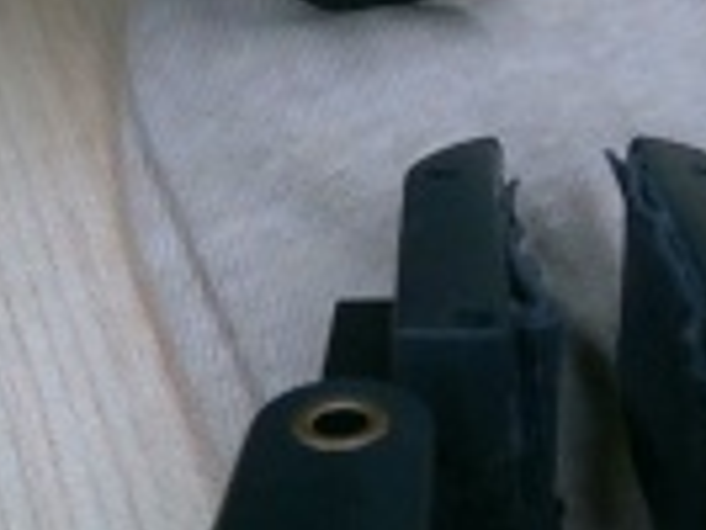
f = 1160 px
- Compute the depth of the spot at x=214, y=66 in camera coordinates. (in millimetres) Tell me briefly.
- About 112 millimeters.
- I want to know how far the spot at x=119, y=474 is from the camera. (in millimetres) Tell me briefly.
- 112 millimeters or so.
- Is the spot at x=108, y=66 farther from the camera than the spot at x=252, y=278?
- Yes.
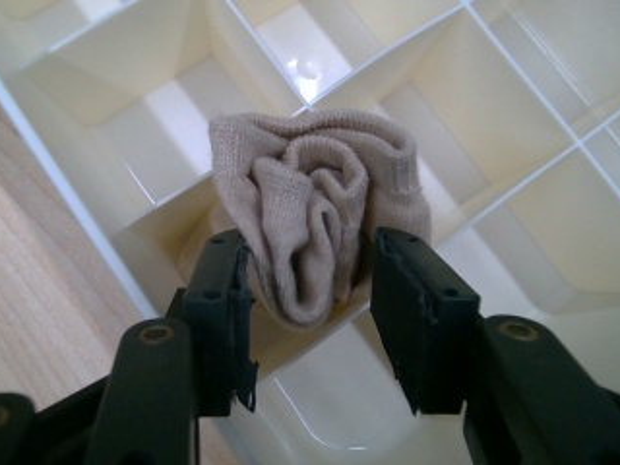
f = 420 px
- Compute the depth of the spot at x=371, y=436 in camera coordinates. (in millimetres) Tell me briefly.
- About 158 millimeters.
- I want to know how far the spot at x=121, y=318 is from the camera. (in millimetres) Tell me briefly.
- 155 millimeters or so.
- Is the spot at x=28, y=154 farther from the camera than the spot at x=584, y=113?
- No.
